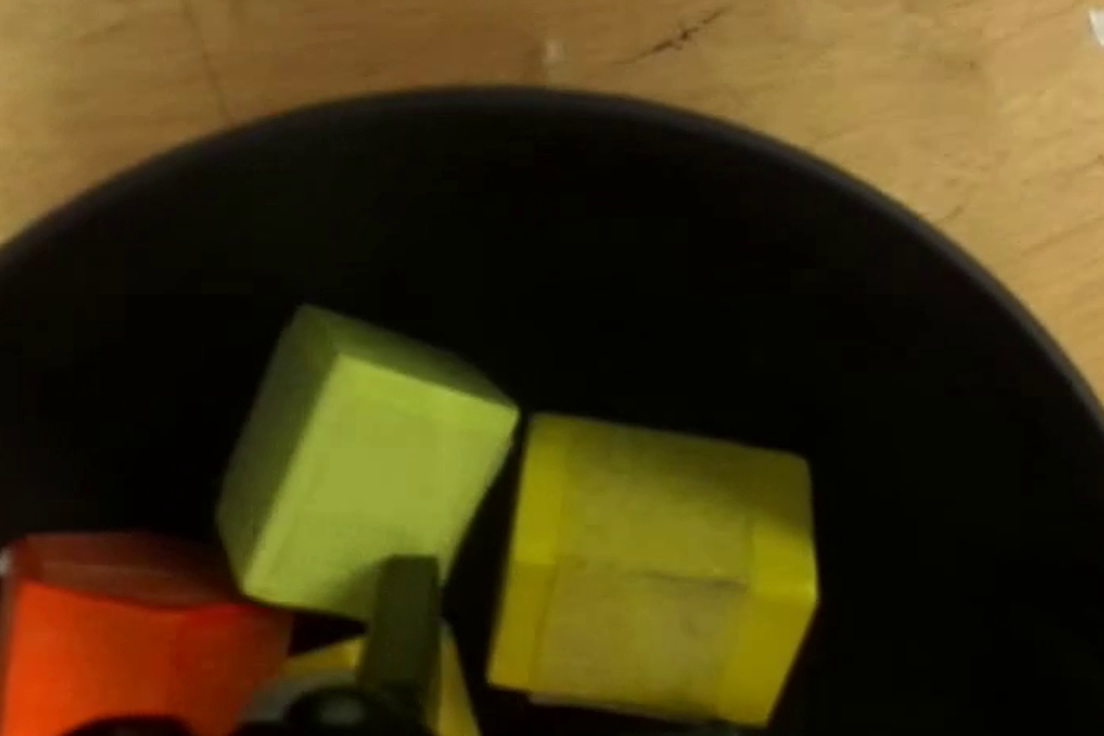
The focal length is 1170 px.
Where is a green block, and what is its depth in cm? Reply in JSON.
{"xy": [370, 453], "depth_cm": 14.4}
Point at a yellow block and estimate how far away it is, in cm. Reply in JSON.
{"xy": [655, 613], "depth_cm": 15.3}
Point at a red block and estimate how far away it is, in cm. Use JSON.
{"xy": [135, 637], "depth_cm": 14.4}
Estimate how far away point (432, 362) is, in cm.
15.3
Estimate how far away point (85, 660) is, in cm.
14.4
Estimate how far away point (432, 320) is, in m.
0.167
